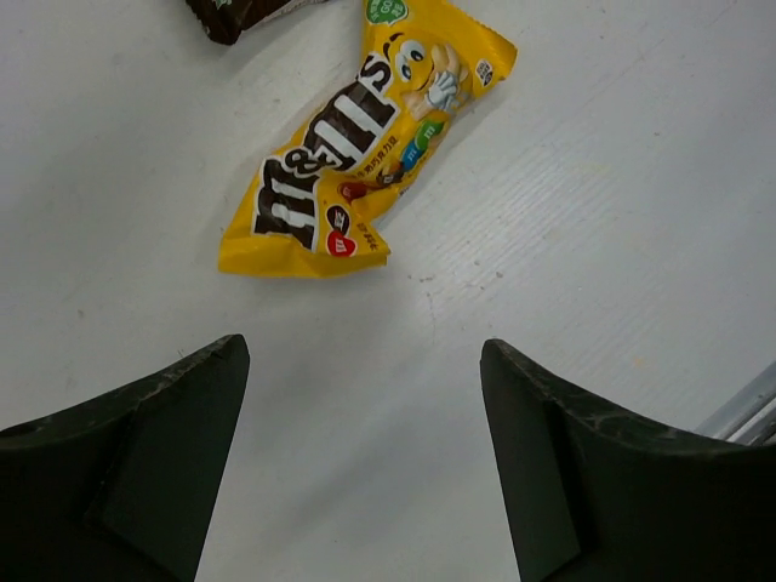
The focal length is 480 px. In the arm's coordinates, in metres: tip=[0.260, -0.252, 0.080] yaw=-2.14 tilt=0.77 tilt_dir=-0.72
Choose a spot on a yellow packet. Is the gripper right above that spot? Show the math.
Yellow packet: pixel (317, 194)
Spot straight below the gripper: (347, 316)
Offset right in the image: about -0.013 m
Offset up in the image: about 0.051 m
Image right, in the arm's axes = (cos(yaw), sin(yaw)) = (cos(-2.14), sin(-2.14)) = (-0.539, -0.842)
Image up, in the arm's axes = (-sin(yaw), cos(yaw)) = (0.842, -0.539)
Move = offset right * image right + offset up * image up = -0.013 * (-0.539, -0.842) + 0.051 * (0.842, -0.539) = (0.050, -0.017) m
New position = tip + move = (0.260, -0.252) + (0.050, -0.017) = (0.310, -0.269) m
Distance to move = sqrt(0.050^2 + (-0.017)^2) = 0.053 m
Lined up (within 0.02 m)? 0.053 >= 0.02, so no
